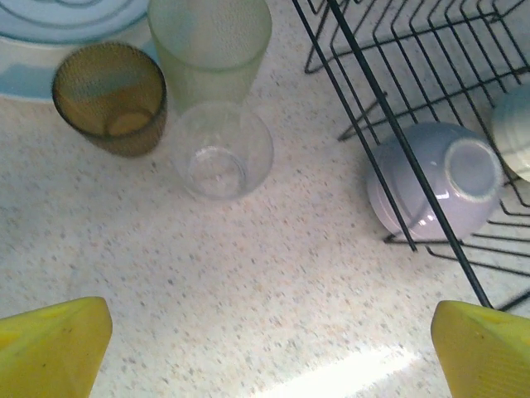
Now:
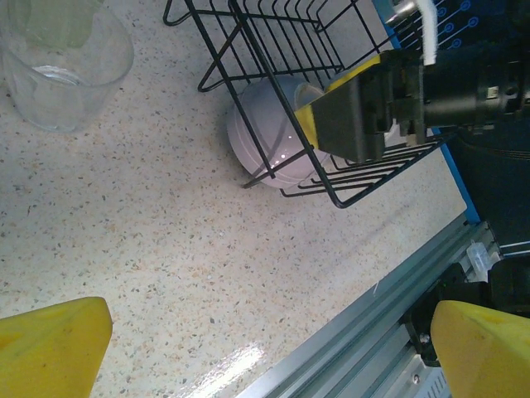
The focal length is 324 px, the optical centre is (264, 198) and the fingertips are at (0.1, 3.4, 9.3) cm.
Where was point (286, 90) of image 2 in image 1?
[433, 156]
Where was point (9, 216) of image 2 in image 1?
[187, 281]
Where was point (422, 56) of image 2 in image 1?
out of view
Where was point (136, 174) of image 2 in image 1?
[279, 236]
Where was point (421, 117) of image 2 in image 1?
out of view
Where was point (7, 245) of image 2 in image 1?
[187, 303]
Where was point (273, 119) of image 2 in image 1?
[416, 187]
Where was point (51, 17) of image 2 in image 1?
[209, 120]
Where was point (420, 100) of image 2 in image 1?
out of view
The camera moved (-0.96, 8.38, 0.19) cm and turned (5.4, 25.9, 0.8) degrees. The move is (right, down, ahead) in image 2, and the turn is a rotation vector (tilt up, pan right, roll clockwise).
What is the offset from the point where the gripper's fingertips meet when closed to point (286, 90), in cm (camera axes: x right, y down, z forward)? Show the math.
Match in image 1: (433, 156)
Lens distortion: small
With the camera's turn undone = (433, 156) rotated by (-5.4, -25.9, -0.8) degrees = (272, 189)
Disparity in y = 189 − 90 = 99 px
Pixels from centre = 189 − 198 = -9 px
Depth = (focal length × move down − pixels from centre × move ahead) / disparity = (324 × 8.38 − (-9) × 0.19) / 99 = (2715.12 − (-1.71)) / 99 = 2716.83 / 99 = 27.4 cm
Right of the camera = (x − centre x) × depth / focal length = (286 − 264) × 27.4 / 324 = 1.9 cm
Down from the camera = (y − centre y) × depth / focal length = (90 − 198) × 27.4 / 324 = -9.1 cm
From the fingertips = (right, down, depth) − fingertips = (1.9, -9.1, 27.4) − (0.1, 3.4, 9.3) = (1.8, -12.5, 18.1) cm
Between the fingers? no
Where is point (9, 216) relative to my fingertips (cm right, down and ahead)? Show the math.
Match in image 1: (187, 281)
Lens distortion: small
With the camera's turn undone = (187, 281) rotated by (-5.4, -25.9, -0.8) degrees = (-6, 344)
Disparity in y = 344 − 216 = 128 px
Pixels from centre = 344 − 198 = 146 px
Depth = (focal length × move down − pixels from centre × move ahead) / disparity = (324 × 8.38 − 146 × 0.19) / 128 = (2715.12 − 27.74) / 128 = 2687.38 / 128 = 21.0 cm
Right of the camera ≈ -16.8 cm
Down from the camera ≈ 1.2 cm
From the fingertips = (right, down, depth) − fingertips = (-16.8, 1.2, 21.0) − (0.1, 3.4, 9.3) = (-16.9, -2.2, 11.7) cm
Between the fingers? no
